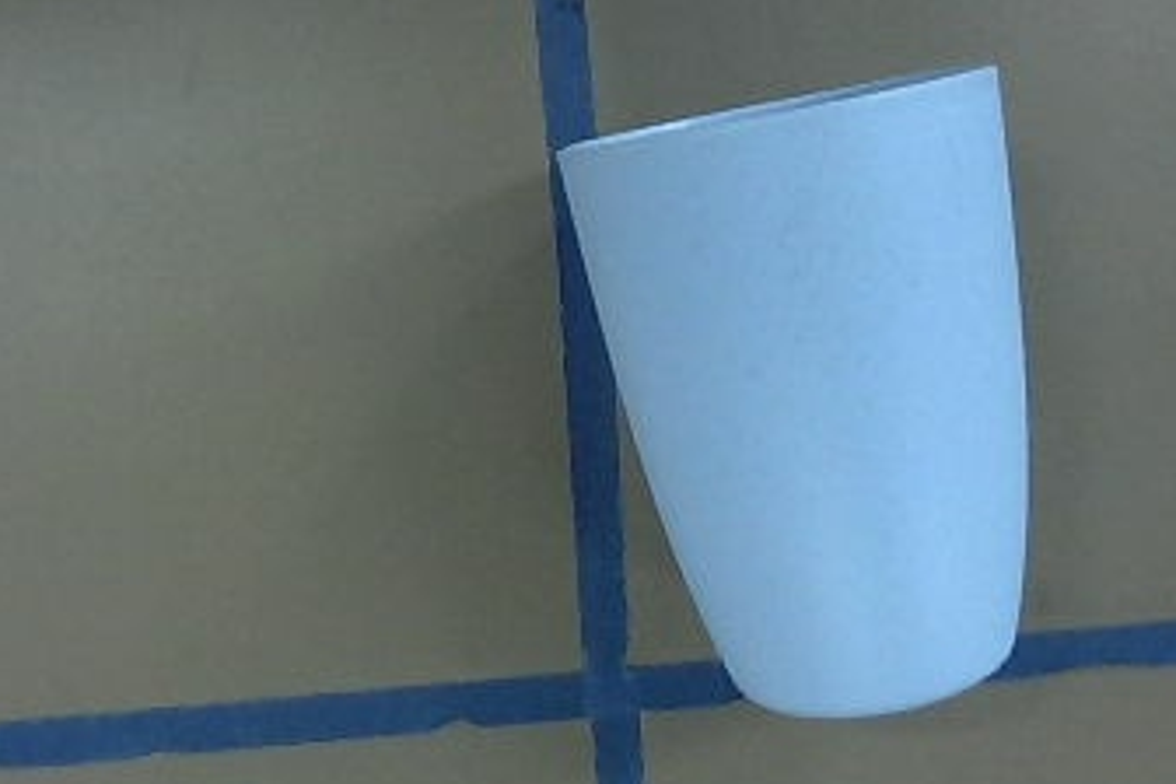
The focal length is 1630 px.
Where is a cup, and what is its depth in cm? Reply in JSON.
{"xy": [803, 257], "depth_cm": 25.3}
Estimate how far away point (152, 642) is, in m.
0.32
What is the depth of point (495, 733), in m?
0.33
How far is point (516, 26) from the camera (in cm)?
32.0
